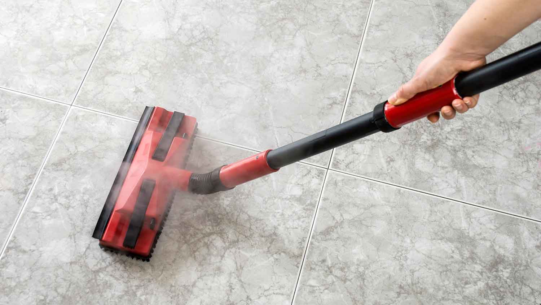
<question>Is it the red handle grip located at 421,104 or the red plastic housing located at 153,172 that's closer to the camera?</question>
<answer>the red handle grip</answer>
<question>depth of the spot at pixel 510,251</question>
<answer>about 143cm</answer>
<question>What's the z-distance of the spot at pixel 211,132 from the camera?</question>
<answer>about 152cm</answer>
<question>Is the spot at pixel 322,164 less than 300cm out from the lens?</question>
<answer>yes</answer>
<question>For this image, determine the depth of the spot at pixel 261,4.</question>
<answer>about 164cm</answer>
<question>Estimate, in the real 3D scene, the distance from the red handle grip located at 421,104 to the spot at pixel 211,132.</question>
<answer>about 58cm</answer>
